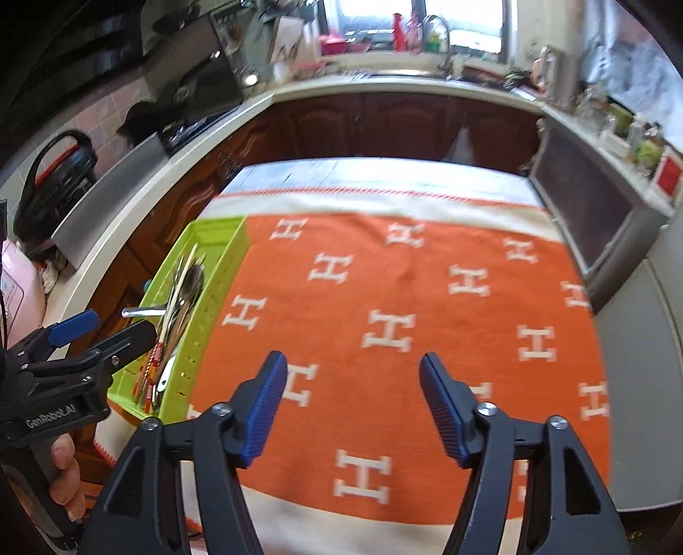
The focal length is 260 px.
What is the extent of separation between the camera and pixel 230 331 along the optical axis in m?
0.286

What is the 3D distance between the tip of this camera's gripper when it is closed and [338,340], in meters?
0.142

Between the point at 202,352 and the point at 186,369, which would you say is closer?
the point at 186,369

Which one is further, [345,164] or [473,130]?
[473,130]

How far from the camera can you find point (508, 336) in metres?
0.250

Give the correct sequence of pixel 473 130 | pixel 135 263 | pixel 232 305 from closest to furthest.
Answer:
pixel 232 305 < pixel 135 263 < pixel 473 130

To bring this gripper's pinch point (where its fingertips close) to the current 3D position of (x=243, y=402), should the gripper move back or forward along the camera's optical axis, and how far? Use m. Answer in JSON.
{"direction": "back", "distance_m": 0.052}

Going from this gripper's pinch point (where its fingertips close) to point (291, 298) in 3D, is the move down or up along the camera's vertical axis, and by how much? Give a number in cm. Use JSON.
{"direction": "up", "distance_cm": 3.1}

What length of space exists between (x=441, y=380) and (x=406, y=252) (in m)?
0.260

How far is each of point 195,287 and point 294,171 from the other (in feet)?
1.102

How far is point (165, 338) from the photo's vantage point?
260 mm

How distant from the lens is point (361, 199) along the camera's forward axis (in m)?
0.407

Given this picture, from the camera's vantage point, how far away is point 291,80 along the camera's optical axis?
3.147 ft

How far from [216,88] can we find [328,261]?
954 millimetres

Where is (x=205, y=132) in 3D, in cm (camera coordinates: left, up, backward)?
(43.1, 47.2, -56.8)

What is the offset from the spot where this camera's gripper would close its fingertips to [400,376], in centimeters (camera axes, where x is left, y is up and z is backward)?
(-4.4, -4.3, -11.2)

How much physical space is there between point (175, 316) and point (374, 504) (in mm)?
310

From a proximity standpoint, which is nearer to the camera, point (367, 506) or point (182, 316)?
point (367, 506)

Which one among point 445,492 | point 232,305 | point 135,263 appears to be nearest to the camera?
point 445,492

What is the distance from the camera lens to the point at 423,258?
0.323 m

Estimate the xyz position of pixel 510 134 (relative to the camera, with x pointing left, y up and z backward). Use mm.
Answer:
(-631, 636, -764)

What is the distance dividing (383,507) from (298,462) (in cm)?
8.7

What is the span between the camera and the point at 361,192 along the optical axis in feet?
1.380

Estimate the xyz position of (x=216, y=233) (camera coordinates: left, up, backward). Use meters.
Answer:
(0.218, 0.096, -0.370)

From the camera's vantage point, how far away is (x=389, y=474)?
0.186 metres

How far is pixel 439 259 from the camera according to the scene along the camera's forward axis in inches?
12.60

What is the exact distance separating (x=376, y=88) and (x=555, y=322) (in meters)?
0.939
